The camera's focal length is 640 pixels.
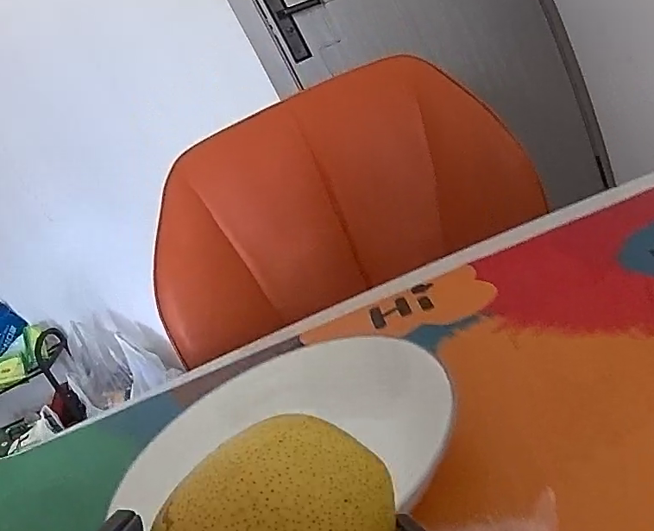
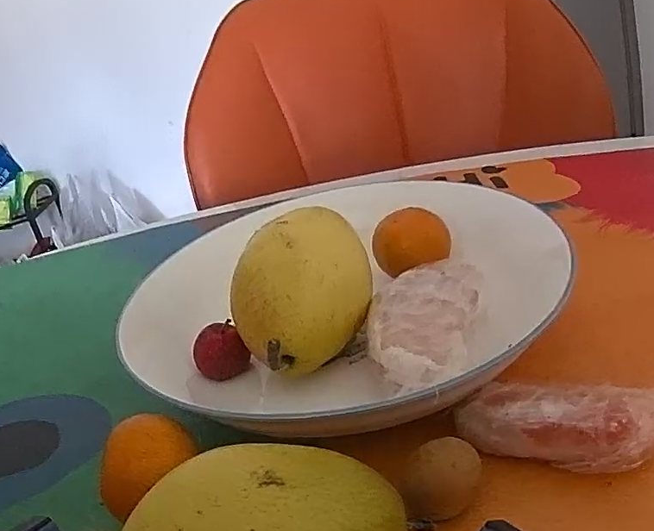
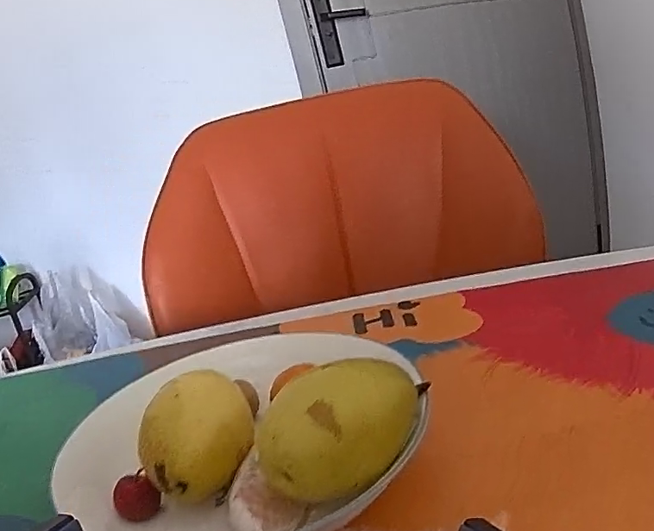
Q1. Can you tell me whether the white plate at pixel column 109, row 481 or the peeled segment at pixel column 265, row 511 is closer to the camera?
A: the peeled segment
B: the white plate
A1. A: the peeled segment

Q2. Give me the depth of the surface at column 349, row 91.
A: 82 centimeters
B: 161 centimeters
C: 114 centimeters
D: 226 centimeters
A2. A: 82 centimeters

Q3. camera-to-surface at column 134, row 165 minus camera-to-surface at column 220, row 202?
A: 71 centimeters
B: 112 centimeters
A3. B: 112 centimeters

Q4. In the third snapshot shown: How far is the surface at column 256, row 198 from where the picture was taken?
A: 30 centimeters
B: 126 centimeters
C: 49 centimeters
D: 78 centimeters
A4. D: 78 centimeters

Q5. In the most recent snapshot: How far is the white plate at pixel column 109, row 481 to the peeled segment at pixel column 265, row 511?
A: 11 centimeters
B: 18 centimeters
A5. A: 11 centimeters

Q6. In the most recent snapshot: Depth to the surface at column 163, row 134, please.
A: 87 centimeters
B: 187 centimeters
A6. B: 187 centimeters

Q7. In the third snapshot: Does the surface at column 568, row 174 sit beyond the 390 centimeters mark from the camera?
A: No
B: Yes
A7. A: No

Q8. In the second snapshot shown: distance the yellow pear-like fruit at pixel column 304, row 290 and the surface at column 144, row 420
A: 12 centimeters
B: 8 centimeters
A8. B: 8 centimeters

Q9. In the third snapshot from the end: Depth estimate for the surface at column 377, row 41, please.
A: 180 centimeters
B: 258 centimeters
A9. A: 180 centimeters

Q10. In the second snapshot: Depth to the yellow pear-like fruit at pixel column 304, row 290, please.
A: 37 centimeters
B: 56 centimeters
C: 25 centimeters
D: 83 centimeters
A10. C: 25 centimeters

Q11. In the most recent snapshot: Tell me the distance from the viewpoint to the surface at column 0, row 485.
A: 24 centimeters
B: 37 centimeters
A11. B: 37 centimeters

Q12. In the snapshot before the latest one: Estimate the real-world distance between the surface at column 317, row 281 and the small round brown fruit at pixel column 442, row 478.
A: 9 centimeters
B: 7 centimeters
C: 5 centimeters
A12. A: 9 centimeters

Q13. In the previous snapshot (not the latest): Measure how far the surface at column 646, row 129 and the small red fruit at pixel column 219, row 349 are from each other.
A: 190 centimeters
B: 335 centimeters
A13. A: 190 centimeters

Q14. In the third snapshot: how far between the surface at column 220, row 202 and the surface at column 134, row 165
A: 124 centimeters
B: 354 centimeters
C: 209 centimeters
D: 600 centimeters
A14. A: 124 centimeters

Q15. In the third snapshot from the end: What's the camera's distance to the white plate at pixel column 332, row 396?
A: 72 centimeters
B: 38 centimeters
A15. B: 38 centimeters

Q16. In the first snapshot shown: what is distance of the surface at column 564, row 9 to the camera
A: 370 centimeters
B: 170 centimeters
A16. B: 170 centimeters

